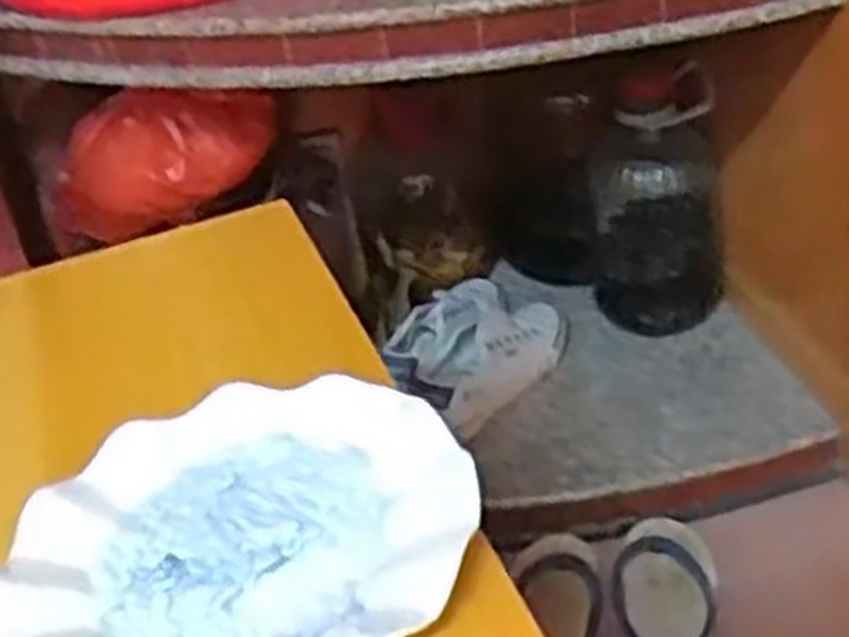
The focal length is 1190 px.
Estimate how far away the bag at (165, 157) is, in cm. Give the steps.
Endpoints: (65, 148), (271, 146)
True size ≈ 20.3 cm
Apparent size = √((271 − 65)² + (148 − 146)²) = 206 px
Distance = focal length × true size / apparent size = 1190 × 20.3 / 206 = 117.3 cm
